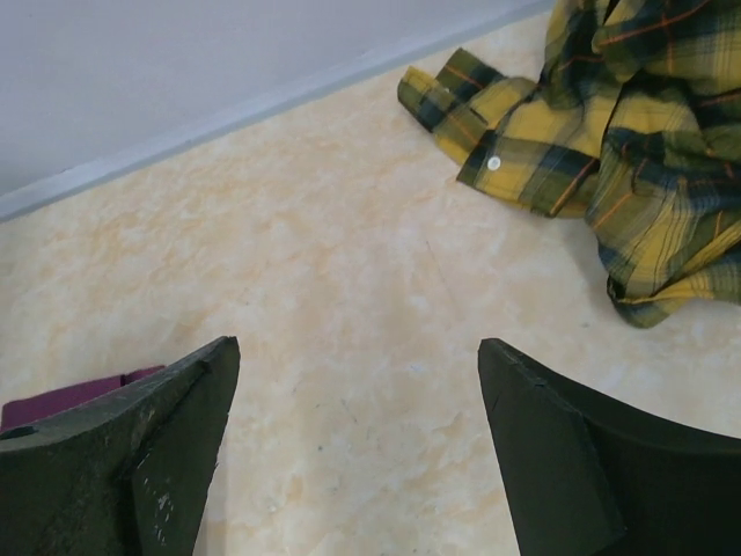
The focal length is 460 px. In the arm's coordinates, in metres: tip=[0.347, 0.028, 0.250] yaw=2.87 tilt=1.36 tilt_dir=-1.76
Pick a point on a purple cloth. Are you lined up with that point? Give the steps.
Purple cloth: pixel (21, 411)
Where the gripper would land if lowered vertically: (465, 438)
Offset right in the picture: about -0.394 m
Offset up in the picture: about 0.031 m
Picture right, in the arm's axes = (cos(yaw), sin(yaw)) = (cos(2.87), sin(2.87)) = (-0.963, 0.268)
Picture up, in the arm's axes = (-sin(yaw), cos(yaw)) = (-0.268, -0.963)
Move = offset right * picture right + offset up * picture up = -0.394 * (-0.963, 0.268) + 0.031 * (-0.268, -0.963) = (0.371, -0.135) m
New position = tip + move = (0.347, 0.028) + (0.371, -0.135) = (0.718, -0.107) m
Distance to move = sqrt(0.371^2 + (-0.135)^2) = 0.395 m
Lined up (within 0.02 m)? 0.395 >= 0.02, so no
